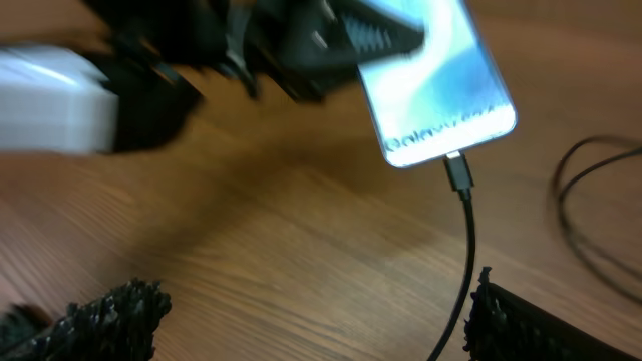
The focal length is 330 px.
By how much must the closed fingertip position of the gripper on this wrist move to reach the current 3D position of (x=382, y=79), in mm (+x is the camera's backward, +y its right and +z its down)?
(-110, 41, -97)

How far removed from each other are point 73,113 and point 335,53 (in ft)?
0.565

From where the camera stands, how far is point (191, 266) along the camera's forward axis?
0.448 metres

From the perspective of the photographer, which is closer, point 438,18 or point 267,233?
point 438,18

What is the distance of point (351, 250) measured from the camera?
414 mm

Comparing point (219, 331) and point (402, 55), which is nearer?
point (402, 55)

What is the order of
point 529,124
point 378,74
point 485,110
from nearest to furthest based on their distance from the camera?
point 485,110 → point 378,74 → point 529,124

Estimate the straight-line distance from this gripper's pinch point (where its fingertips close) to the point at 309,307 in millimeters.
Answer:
325

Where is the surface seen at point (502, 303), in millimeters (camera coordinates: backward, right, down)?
(-81, 46, 31)

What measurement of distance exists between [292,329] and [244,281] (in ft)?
0.290

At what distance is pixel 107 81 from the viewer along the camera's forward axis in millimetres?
219

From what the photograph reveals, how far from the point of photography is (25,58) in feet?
0.666

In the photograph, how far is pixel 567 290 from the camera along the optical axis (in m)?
0.350

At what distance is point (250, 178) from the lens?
19.22 inches

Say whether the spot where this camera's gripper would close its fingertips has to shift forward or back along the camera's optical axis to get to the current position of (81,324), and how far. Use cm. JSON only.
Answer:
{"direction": "back", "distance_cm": 3.0}

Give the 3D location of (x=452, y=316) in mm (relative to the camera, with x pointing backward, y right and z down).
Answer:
(-360, 150, 153)

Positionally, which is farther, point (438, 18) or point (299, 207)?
point (299, 207)

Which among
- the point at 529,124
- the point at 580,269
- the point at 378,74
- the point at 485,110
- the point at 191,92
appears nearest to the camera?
the point at 485,110

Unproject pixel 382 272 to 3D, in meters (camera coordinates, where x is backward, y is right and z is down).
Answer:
(-0.395, 0.078, 0.113)

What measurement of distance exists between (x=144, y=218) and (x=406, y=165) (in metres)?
0.443

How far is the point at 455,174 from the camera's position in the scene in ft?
0.613

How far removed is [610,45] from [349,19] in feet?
1.590

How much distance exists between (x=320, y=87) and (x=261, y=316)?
297 mm

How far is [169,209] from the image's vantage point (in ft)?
1.622

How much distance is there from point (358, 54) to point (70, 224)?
55.1 centimetres

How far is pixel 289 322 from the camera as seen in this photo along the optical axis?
1.289 ft

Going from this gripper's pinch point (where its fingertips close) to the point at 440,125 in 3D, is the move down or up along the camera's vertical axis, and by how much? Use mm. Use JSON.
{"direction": "up", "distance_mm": 66}
